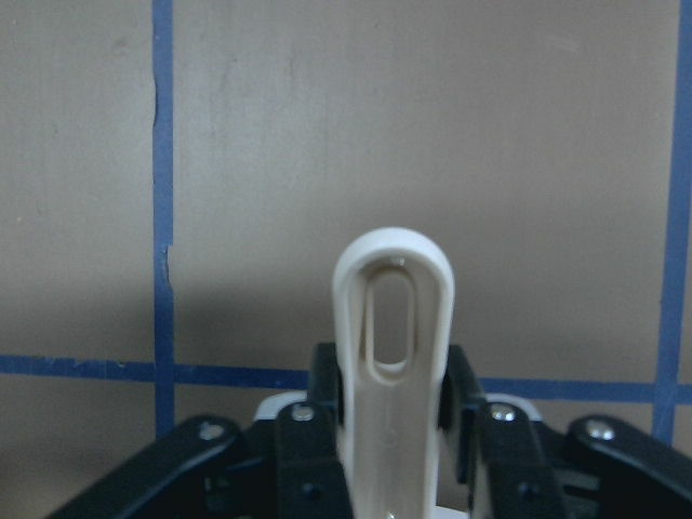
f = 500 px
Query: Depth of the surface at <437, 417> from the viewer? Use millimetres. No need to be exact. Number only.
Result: 147
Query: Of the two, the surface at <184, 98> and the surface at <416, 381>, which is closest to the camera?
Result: surface at <416, 381>
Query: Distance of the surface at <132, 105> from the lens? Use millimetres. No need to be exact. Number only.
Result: 250
